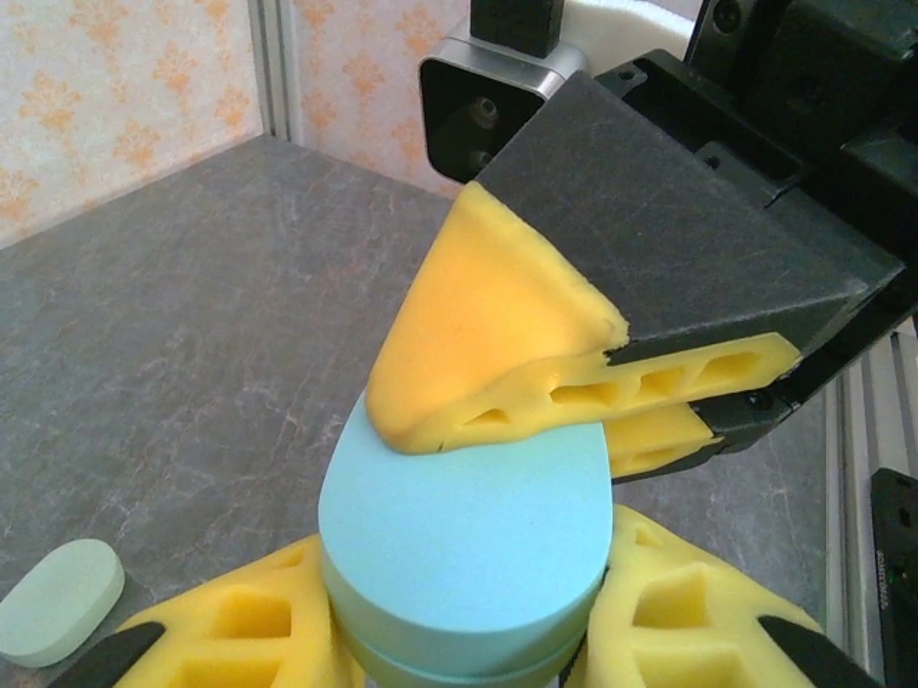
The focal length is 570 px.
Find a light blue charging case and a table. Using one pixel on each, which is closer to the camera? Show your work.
Light blue charging case: at (459, 523), depth: about 7.2 cm
Table: at (188, 317), depth: about 46.8 cm
Comparison: 7.2 < 46.8
Answer: light blue charging case
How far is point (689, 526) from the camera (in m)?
0.376
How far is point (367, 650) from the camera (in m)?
0.068
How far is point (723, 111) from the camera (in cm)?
10.0
